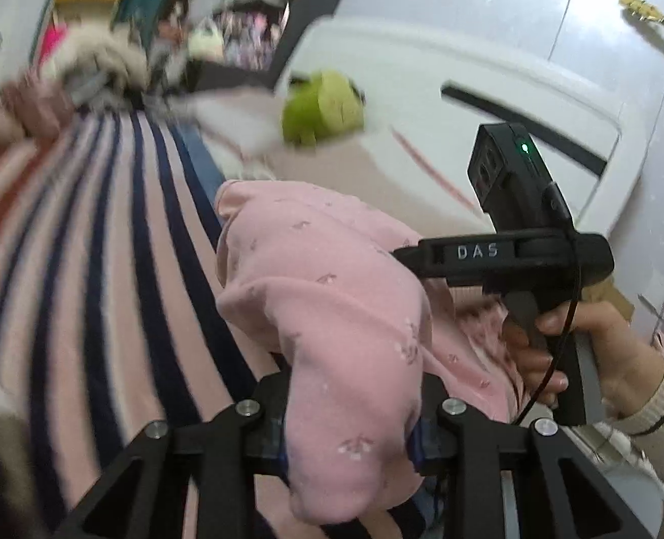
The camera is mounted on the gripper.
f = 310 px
- Where in the image can you see a green plush toy?
= [324, 109]
- What distance separates the surface at [264, 18] from the white headboard at [479, 73] (centimetres)? Digits only.
= 164.9
- For this photo, is the striped bed cover at [99, 240] or the surface at [350, 193] closer to the camera?
= striped bed cover at [99, 240]
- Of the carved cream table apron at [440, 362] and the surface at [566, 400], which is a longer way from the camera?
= Not found
- The surface at [353, 442] is how far from the camera (centimetres)? Digits only.
= 7.6
